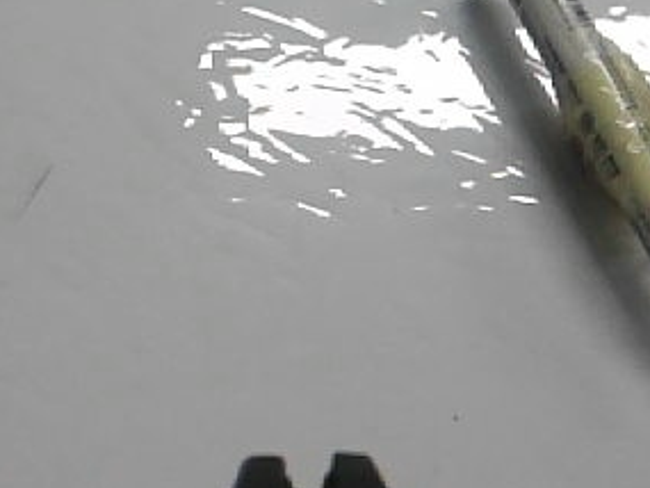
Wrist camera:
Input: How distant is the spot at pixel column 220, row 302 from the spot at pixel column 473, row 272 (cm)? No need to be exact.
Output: 6 cm
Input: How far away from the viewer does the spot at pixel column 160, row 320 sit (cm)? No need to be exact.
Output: 25 cm
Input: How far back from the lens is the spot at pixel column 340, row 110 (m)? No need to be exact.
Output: 0.28 m
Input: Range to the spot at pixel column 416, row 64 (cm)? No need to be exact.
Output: 29 cm
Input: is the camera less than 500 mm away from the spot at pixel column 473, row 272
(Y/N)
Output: Y
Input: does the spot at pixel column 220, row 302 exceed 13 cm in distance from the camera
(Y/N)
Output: Y
